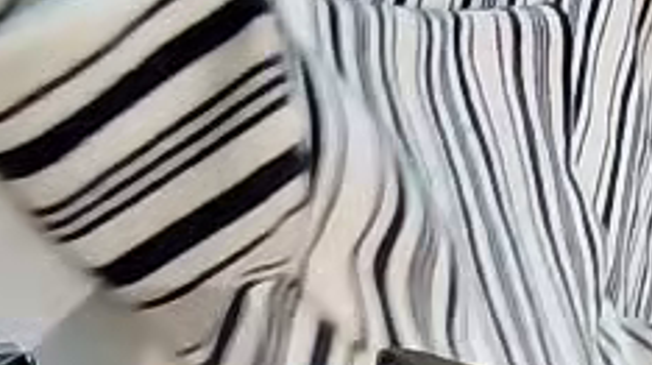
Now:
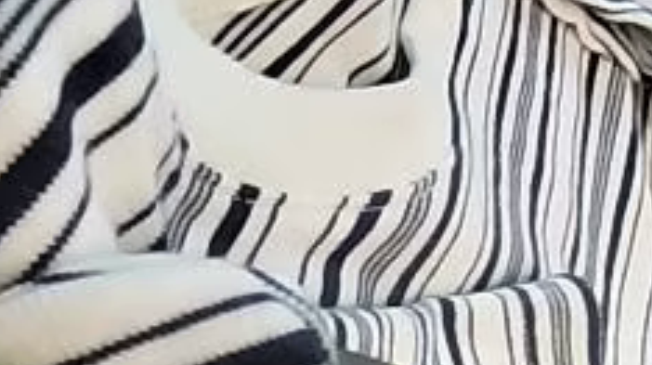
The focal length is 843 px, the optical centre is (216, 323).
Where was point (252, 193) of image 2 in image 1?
out of view
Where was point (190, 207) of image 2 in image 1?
out of view
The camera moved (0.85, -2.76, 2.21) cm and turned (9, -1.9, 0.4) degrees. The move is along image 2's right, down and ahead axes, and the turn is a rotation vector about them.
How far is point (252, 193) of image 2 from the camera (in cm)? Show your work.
Same point in image 1: out of view, so can't triangulate
Estimated depth ≈ 12.6 cm
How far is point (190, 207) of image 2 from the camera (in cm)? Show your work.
Same point in image 1: out of view, so can't triangulate
Estimated depth ≈ 11.7 cm
